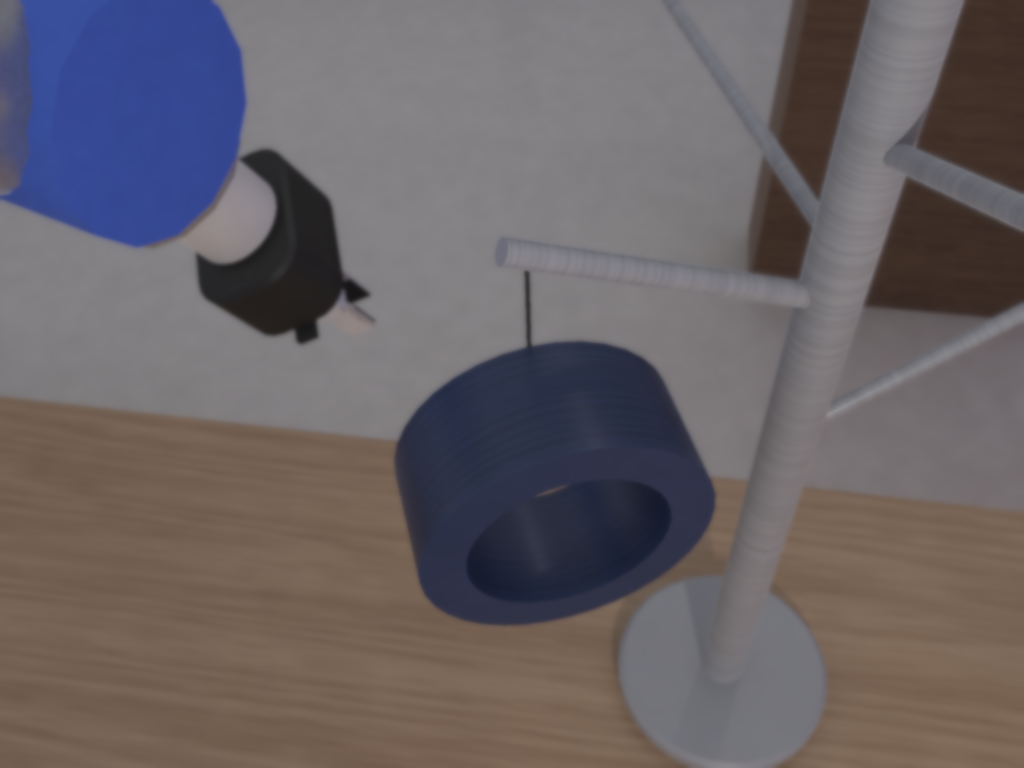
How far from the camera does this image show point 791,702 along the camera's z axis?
23.19 inches

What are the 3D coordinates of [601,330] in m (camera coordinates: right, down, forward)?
(0.182, -0.109, 2.047)

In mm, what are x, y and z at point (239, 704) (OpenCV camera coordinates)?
(-166, 195, 613)

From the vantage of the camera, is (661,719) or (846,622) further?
(846,622)

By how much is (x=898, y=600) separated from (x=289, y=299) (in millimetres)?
424

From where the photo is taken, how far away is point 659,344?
6.617ft

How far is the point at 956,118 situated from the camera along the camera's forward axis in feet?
5.600

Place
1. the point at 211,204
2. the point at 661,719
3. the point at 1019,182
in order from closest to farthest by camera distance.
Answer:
the point at 211,204, the point at 661,719, the point at 1019,182

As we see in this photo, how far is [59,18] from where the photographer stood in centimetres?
35.0

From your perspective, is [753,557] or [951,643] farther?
[951,643]

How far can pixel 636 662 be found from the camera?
0.608m

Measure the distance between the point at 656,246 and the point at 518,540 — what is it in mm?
1865

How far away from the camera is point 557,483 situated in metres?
0.327

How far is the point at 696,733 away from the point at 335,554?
0.856 ft

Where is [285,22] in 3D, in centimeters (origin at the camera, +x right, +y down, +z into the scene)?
(-64.3, -102.6, 285.9)

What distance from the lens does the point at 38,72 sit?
347 millimetres

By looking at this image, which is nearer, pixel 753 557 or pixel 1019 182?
pixel 753 557

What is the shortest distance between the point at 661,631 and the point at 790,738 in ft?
0.312

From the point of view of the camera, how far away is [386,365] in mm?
2004

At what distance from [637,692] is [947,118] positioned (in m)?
1.443

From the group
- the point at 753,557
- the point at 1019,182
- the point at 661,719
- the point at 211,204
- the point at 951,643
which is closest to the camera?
the point at 211,204

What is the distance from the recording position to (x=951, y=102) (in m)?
1.686

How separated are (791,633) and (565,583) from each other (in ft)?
0.923
